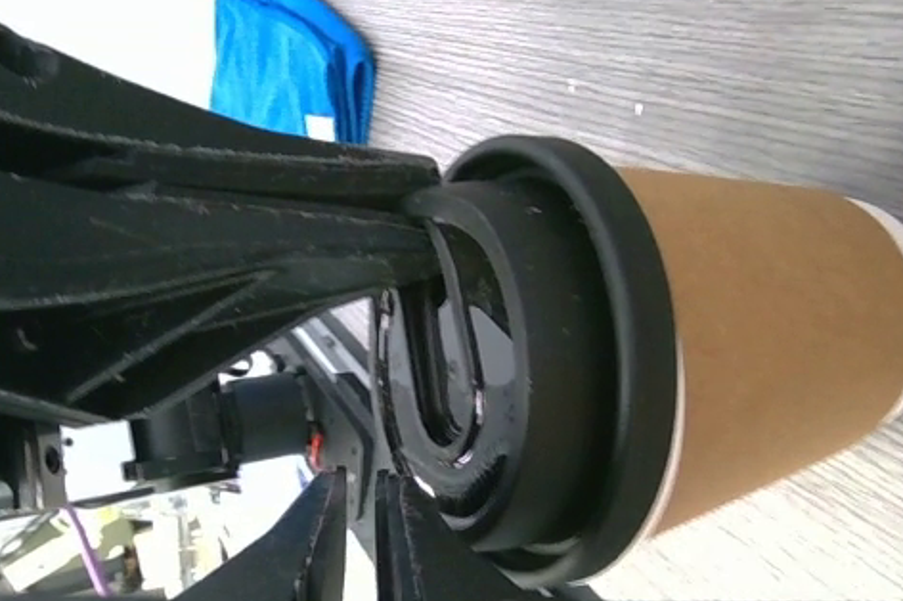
(1) With respect to the gripper, is the blue cloth at <293, 64> located on the left or on the right?
Solution: Left
(2) What depth does the camera see the blue cloth at <293, 64> at, in cm?
Solution: Around 46.3 cm
